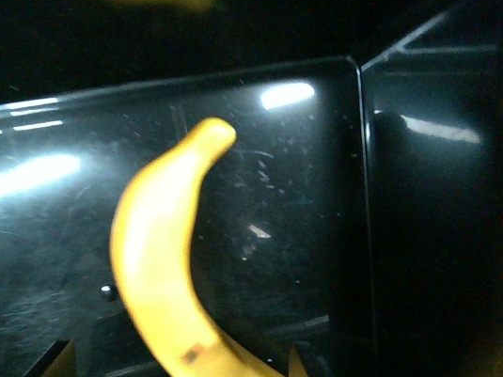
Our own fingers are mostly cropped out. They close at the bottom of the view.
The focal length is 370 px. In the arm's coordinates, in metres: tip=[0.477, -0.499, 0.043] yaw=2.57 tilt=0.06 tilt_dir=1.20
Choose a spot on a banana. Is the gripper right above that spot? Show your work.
Banana: pixel (169, 294)
Spot straight below the gripper: (182, 356)
Error right in the image ~ -0.005 m
Error up in the image ~ 0.029 m
Image right, in the arm's axes = (cos(yaw), sin(yaw)) = (cos(2.57), sin(2.57)) = (-0.841, 0.541)
Image up, in the arm's axes = (-sin(yaw), cos(yaw)) = (-0.541, -0.841)
Move = error right * image right + error up * image up = -0.005 * (-0.841, 0.541) + 0.029 * (-0.541, -0.841) = (-0.011, -0.027) m
Goal = tip + move = (0.477, -0.499) + (-0.011, -0.027) = (0.466, -0.526) m
Length of the move = sqrt((-0.011)**2 + (-0.027)**2) = 0.029 m
Lined up (within 0.02 m)? 0.029 >= 0.02, so no
